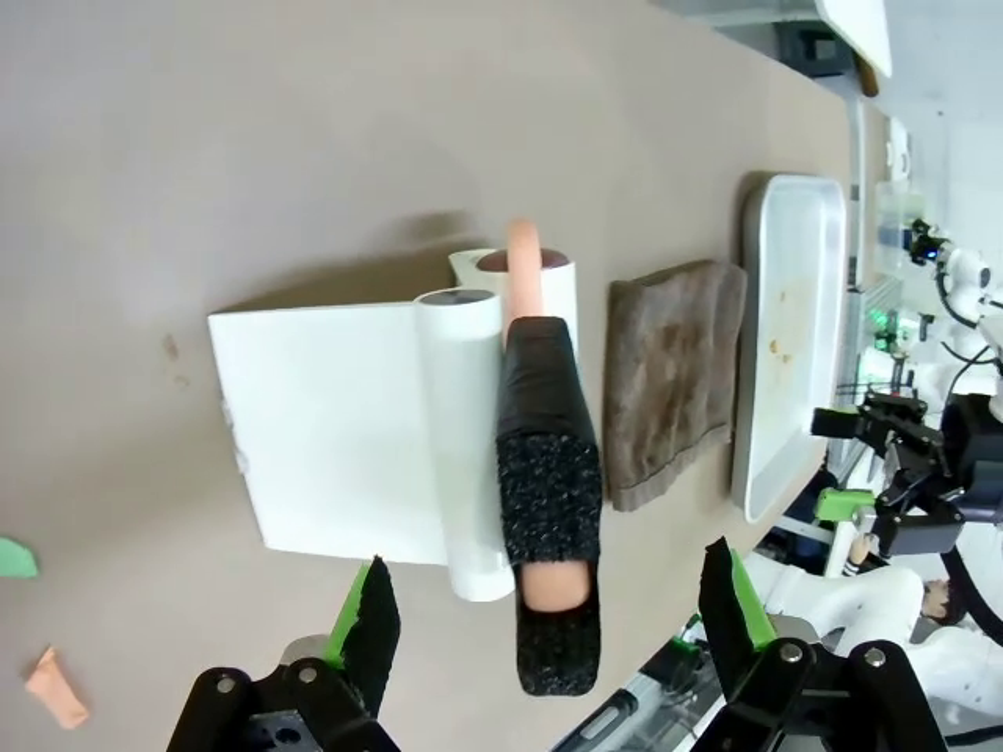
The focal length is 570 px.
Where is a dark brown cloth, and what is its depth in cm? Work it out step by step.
Pixel: (674, 317)
Endpoints: (666, 489), (678, 266)
Span in pixels = √((678 - 666)² + (489 - 266)²) = 223 px
Physical span ≈ 16.5 cm
Depth = focal length × physical span / span in pixels = 570 × 16.5 / 223 = 42.2 cm
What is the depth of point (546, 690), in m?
0.132
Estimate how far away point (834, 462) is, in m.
1.716
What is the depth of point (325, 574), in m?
0.254
